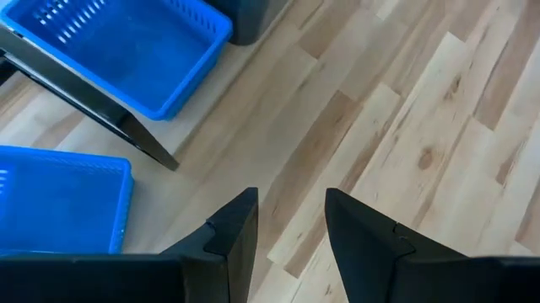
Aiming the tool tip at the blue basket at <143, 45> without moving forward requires 15 cm left and 7 cm up.
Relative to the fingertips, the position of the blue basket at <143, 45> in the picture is higher.
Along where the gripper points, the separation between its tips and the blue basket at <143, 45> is 23 cm.
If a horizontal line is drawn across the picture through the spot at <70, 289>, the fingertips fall above it.
